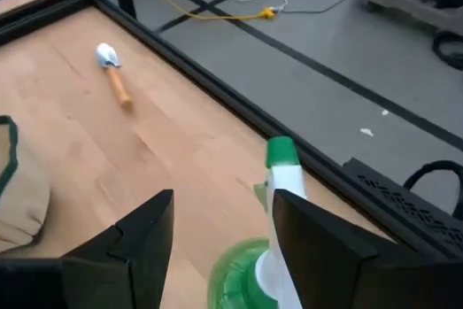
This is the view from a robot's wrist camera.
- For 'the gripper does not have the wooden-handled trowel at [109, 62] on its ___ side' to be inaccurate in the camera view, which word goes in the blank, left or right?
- Left.
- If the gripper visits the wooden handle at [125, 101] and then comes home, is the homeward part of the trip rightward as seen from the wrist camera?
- Yes.
